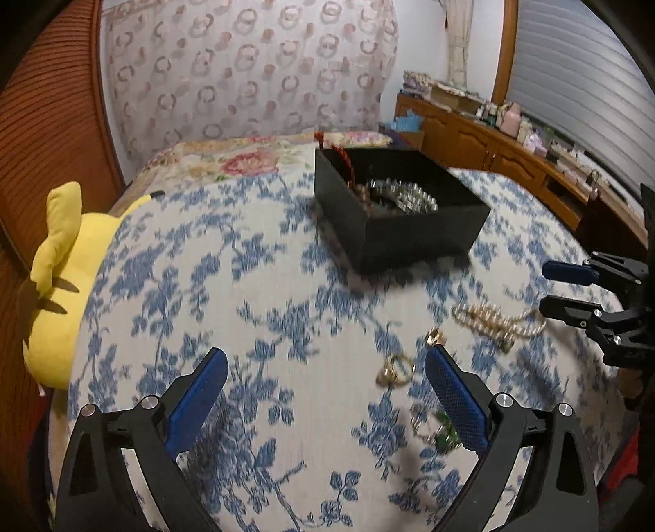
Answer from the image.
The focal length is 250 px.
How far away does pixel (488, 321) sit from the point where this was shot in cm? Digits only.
17

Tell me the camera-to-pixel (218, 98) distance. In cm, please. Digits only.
140

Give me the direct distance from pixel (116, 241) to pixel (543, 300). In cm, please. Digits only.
41

